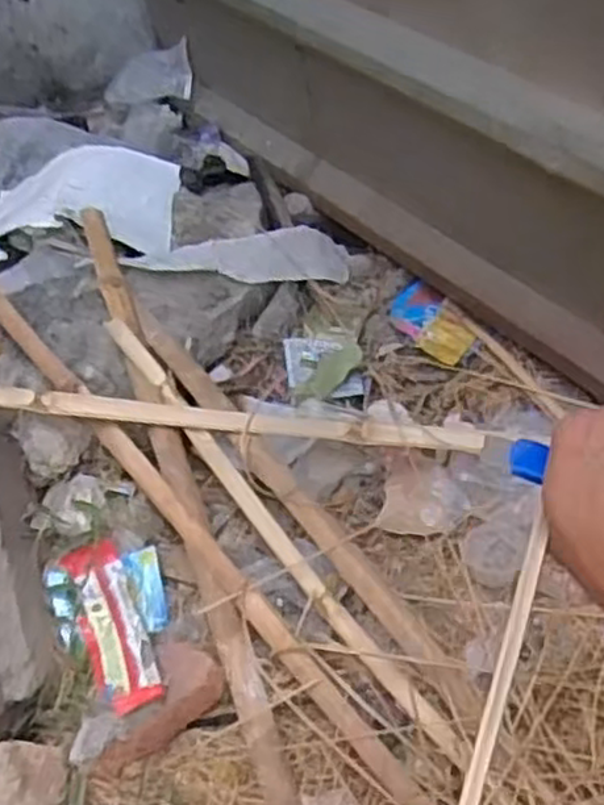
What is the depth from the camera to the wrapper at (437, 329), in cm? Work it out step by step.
Opposite edges: (396, 294), (467, 355)
Physical size across the line of sight ≈ 12.2 cm
Apparent size = sqrt((467 - 396)^2 + (355 - 294)^2) = 94 px
Focal length ≈ 890 px
Distance from the camera = focal length * physical size / apparent size = 890 * 12.2 / 94 = 115.5 cm
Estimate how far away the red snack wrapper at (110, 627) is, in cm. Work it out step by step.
Opposite edges: (86, 544), (136, 710)
Physical size across the line of sight ≈ 17.1 cm
Apparent size = sqrt((136 - 86)^2 + (710 - 544)^2) = 173 px
Distance from the camera = focal length * physical size / apparent size = 890 * 17.1 / 173 = 88.0 cm
